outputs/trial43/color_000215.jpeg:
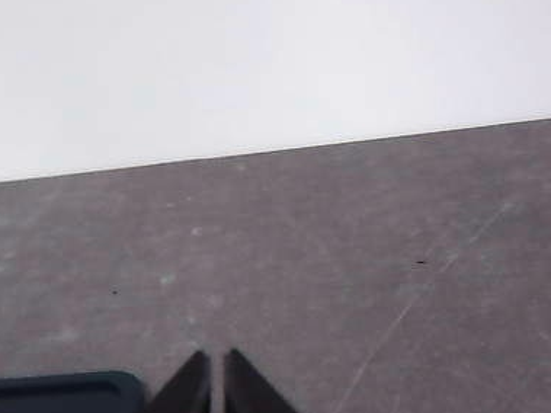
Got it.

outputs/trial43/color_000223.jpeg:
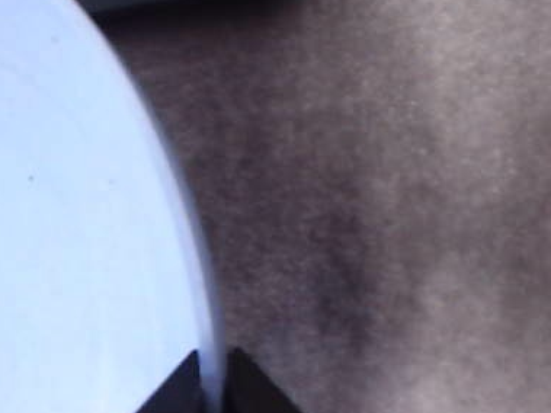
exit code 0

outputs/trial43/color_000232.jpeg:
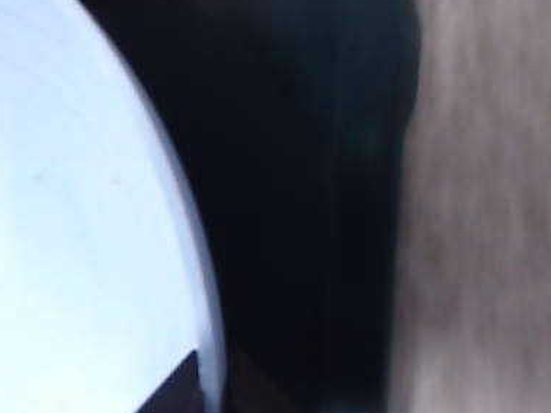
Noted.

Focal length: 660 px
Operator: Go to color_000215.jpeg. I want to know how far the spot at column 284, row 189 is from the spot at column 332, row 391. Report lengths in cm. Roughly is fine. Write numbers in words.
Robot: thirty centimetres
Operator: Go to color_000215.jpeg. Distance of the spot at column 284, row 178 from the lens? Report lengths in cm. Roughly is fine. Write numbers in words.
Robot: sixty-seven centimetres
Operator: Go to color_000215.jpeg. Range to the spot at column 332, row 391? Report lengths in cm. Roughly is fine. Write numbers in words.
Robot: thirty-six centimetres
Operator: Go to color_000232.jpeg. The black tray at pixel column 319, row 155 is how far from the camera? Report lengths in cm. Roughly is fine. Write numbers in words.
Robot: twelve centimetres
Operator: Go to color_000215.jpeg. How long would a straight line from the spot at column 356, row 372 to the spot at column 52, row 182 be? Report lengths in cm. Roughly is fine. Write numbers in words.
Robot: forty-seven centimetres
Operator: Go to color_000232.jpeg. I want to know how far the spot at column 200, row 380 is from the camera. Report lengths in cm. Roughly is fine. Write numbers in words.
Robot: eleven centimetres
